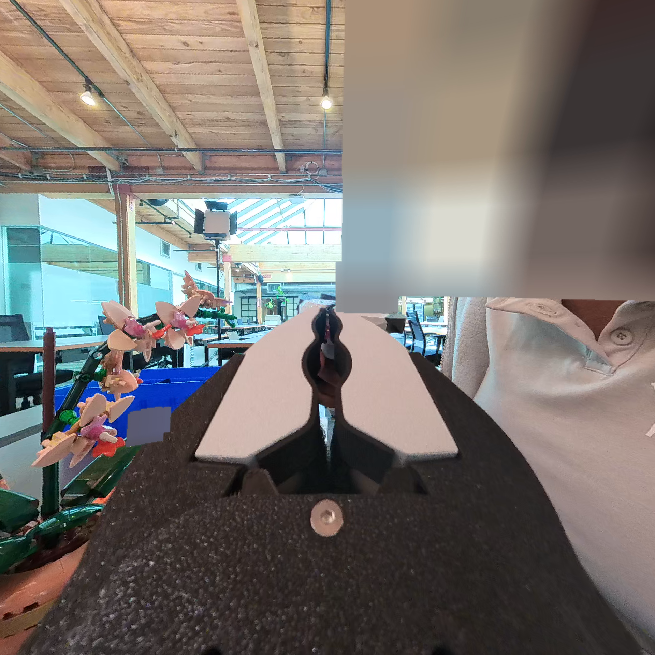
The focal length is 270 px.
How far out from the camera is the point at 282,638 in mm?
38

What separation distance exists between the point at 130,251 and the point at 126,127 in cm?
164.6

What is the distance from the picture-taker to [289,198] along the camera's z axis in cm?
440.2

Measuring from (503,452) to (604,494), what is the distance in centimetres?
19.2

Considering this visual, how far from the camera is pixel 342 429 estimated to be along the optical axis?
72 millimetres

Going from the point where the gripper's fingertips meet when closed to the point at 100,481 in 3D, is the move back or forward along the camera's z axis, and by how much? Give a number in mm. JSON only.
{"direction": "forward", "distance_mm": 53}

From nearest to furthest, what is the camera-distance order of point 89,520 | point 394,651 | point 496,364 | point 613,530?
point 394,651 → point 613,530 → point 89,520 → point 496,364

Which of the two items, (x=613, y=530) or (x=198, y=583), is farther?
(x=613, y=530)

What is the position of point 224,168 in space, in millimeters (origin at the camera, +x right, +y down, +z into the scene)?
(-1594, -2467, 4260)

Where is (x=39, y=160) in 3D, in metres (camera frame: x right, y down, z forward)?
(-4.300, -2.484, 4.096)

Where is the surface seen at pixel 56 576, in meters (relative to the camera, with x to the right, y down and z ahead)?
(-0.147, 0.136, 0.150)

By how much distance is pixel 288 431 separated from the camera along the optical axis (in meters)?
0.069

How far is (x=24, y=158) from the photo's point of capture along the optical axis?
13.086ft

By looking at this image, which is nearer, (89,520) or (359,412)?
(359,412)

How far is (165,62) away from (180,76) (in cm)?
16.6

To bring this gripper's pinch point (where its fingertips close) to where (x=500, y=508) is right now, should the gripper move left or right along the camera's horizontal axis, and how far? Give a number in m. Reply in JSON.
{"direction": "right", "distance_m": 0.034}

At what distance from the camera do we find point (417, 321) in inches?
129.70

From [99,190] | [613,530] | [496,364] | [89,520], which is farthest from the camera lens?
[99,190]

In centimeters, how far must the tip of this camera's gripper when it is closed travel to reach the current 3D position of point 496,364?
22.4

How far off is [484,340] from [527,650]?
32.9 cm

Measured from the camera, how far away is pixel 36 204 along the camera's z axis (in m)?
4.215

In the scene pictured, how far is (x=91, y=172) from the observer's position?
13.709 feet

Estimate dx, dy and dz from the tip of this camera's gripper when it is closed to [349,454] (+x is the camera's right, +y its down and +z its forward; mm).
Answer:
(5, 43, -71)

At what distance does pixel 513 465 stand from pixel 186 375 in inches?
28.34

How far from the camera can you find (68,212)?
15.337ft

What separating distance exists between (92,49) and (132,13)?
662 millimetres
